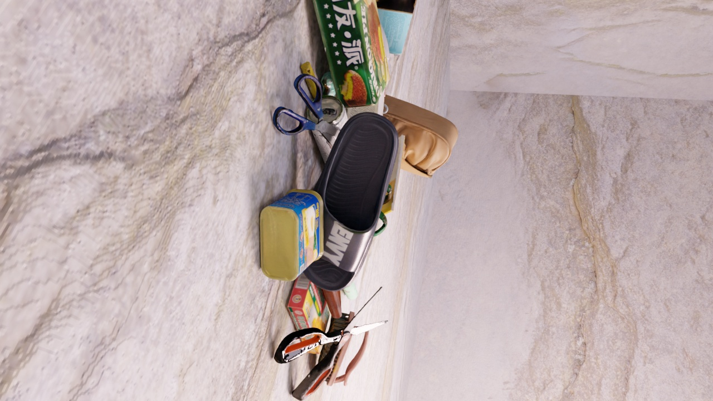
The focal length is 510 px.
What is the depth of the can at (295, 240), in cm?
66.2
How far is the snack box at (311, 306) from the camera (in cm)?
81.8
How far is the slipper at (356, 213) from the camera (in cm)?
71.5
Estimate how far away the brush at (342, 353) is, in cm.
89.4
